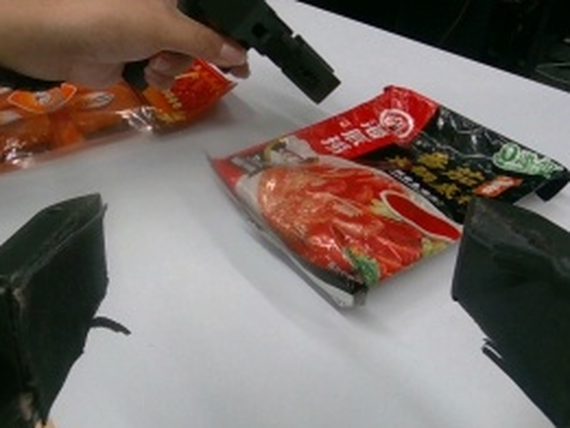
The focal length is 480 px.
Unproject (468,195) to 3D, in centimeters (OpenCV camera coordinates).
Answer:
(11.9, -1.2, 32.5)

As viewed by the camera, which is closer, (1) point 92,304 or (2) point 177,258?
(1) point 92,304

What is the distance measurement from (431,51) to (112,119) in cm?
35.7

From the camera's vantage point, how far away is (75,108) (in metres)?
0.407

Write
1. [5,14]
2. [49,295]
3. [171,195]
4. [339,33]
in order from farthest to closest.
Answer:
1. [339,33]
2. [171,195]
3. [5,14]
4. [49,295]

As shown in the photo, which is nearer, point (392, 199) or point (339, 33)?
point (392, 199)

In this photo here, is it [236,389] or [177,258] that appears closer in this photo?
[236,389]

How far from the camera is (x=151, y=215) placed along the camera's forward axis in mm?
332

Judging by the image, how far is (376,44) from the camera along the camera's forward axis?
555mm

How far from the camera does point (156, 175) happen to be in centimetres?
36.6

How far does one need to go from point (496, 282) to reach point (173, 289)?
0.727 feet

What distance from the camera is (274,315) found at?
0.270 m

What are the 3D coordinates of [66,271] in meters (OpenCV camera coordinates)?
(-0.036, 0.010, 0.075)

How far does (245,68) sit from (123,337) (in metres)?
0.214

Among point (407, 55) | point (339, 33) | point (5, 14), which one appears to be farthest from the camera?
point (339, 33)

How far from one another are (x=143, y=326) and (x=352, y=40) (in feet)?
1.432

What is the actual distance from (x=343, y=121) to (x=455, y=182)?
95 millimetres

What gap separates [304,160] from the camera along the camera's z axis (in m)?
0.327

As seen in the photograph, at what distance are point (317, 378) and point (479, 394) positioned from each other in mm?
76

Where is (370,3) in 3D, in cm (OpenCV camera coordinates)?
(27.5, -69.3, 157.6)

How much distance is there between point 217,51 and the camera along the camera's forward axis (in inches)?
12.55

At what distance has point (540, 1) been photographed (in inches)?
62.46

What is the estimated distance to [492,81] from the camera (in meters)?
0.486
